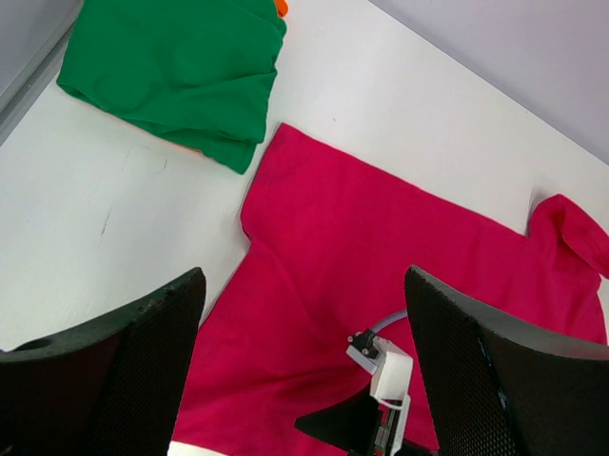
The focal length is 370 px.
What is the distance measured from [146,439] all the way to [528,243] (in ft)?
2.110

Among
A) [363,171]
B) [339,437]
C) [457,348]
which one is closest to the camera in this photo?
[457,348]

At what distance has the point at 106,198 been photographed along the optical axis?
408 mm

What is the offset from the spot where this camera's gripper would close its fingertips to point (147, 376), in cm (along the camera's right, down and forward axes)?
(-4.0, 2.0, -5.3)

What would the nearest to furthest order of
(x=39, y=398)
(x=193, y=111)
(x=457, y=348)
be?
1. (x=39, y=398)
2. (x=457, y=348)
3. (x=193, y=111)

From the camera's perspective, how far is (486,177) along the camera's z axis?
0.600 meters

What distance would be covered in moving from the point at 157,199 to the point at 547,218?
0.599 m

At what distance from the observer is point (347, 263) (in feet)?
1.598

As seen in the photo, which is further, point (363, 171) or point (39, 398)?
point (363, 171)

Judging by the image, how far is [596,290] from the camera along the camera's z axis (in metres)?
0.609

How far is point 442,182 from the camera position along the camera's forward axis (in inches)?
22.32

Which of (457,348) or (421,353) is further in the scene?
(421,353)

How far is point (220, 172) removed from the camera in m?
0.456

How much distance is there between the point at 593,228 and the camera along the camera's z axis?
0.600 metres

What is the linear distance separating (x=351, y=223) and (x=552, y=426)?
0.440 m

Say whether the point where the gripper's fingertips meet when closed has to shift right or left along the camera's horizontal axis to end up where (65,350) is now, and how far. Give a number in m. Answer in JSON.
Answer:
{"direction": "left", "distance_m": 0.044}

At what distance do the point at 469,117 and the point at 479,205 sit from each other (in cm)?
15.0

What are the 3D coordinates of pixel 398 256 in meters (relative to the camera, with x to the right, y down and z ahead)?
(0.125, 0.036, 0.514)

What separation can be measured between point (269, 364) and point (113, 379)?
37.0cm

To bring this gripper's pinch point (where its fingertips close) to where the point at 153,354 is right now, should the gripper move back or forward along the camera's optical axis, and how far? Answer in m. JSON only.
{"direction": "back", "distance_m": 0.049}

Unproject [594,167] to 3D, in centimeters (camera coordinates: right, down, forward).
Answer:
(54.1, -12.0, 69.5)

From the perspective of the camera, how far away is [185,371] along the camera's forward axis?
0.125 m

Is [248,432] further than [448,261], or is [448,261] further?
[448,261]

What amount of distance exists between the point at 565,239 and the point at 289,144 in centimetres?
47.2

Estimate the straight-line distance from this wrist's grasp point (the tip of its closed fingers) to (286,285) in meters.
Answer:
0.310

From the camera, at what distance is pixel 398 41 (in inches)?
23.16

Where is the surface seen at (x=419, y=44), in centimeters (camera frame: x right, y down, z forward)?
(18.2, -30.5, 60.2)
